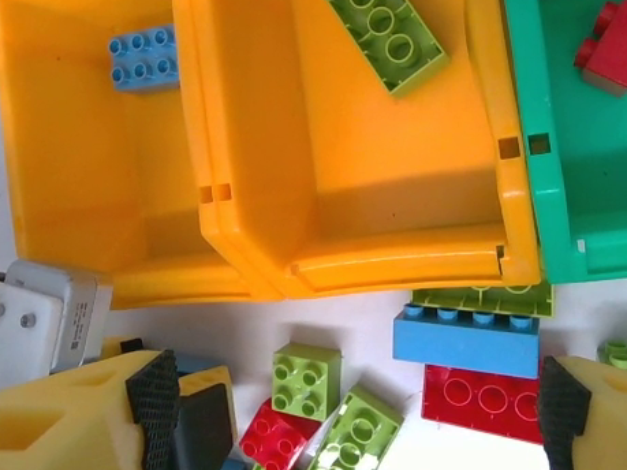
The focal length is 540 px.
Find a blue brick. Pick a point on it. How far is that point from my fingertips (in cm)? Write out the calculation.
Where the fingertips would meet: at (358, 379), depth: about 9.4 cm
Blue brick: at (488, 343), depth: about 23.3 cm
Ahead = object depth - fingertip depth = 23.3 - 9.4 = 13.9 cm
Right of the fingertips: about 5.8 cm
Down from the fingertips: about 3.4 cm
Straight-line distance = sqrt(ahead^2 + right^2 + down^2) = sqrt(13.9^2 + 5.8^2 + 3.4^2) = 15.4 cm
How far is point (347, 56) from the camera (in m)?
0.279
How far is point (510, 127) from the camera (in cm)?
18.0
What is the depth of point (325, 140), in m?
0.284
